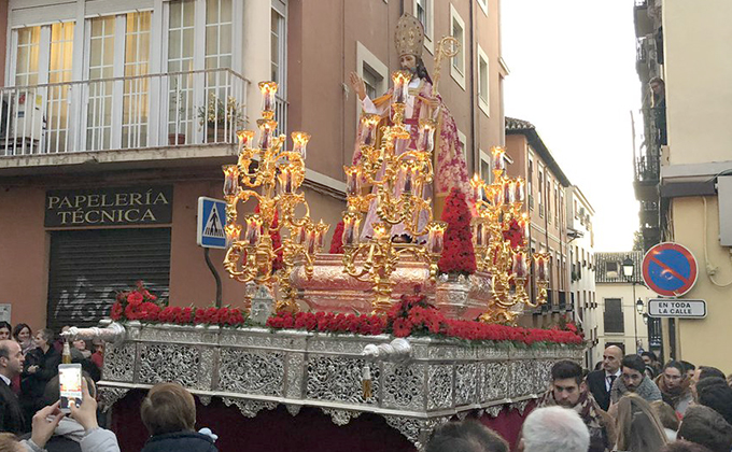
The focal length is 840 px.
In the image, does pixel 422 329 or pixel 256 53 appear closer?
pixel 422 329

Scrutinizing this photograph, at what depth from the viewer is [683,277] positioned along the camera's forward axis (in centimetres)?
1068

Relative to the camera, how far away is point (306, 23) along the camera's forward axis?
13117 millimetres

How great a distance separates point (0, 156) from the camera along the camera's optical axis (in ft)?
38.5

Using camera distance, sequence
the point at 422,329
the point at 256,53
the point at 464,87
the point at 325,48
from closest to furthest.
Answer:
the point at 422,329
the point at 256,53
the point at 325,48
the point at 464,87

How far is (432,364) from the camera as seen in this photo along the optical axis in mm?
6941

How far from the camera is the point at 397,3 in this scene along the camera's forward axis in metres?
17.4

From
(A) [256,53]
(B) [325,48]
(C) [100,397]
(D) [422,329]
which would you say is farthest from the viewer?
(B) [325,48]

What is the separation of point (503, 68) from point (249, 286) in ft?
60.9

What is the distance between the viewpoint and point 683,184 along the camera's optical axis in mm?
12312

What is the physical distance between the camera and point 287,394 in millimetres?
7320

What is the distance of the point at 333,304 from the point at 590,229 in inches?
1880

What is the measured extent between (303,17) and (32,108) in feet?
13.8

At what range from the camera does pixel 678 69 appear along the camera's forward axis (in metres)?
12.7

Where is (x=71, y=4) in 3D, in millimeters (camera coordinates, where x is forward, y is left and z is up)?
(12539, 4398, 3304)

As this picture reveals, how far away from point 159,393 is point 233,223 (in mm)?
4358

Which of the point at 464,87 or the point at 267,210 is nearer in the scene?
the point at 267,210

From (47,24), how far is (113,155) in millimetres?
2943

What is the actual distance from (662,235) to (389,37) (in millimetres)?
9771

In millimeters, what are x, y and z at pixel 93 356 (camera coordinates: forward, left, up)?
(9562, 3108, -1490)

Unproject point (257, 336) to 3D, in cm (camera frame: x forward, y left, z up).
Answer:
(757, 98, -99)

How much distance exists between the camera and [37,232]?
1233 cm

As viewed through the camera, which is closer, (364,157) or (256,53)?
(364,157)
